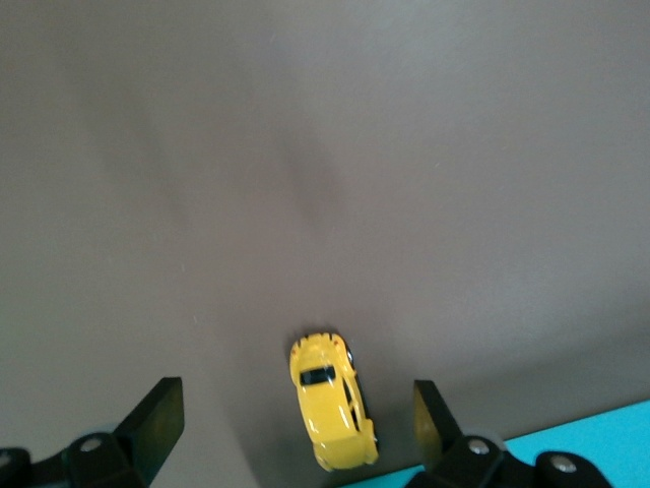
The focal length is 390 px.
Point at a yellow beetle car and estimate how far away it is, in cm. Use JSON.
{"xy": [321, 365], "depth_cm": 28.0}
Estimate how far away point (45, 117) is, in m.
0.303
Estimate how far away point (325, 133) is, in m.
0.278
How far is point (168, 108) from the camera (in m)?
0.289
